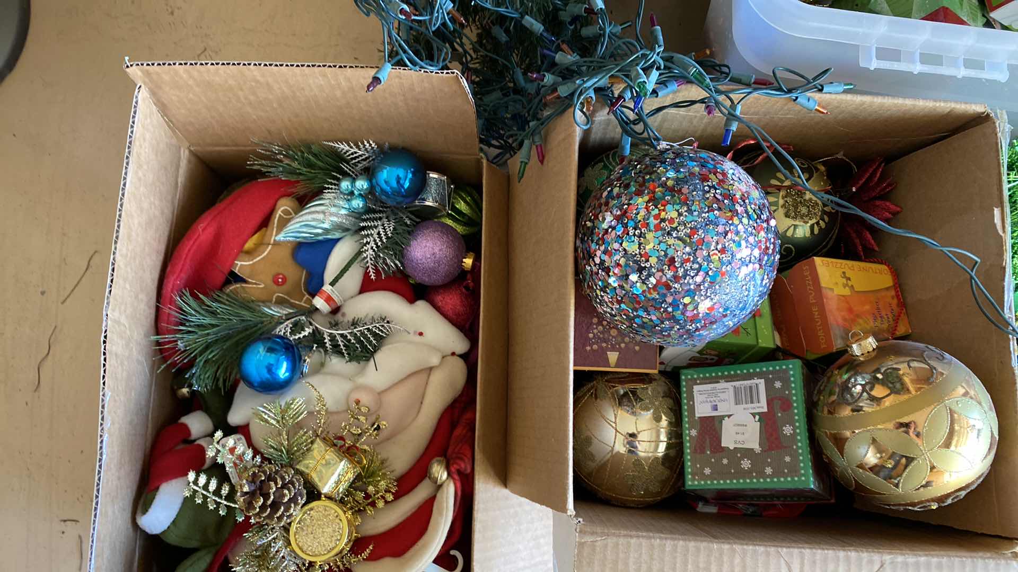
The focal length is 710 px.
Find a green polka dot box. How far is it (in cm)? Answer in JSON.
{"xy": [751, 435], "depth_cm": 55.4}
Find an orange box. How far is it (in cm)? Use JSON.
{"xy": [836, 304], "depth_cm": 59.1}
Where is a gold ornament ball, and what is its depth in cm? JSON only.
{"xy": [905, 423], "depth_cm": 50.2}
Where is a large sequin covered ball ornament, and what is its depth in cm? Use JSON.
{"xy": [678, 247], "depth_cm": 46.6}
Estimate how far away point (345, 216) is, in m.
0.66
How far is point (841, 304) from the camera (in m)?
0.59
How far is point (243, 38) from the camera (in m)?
0.89
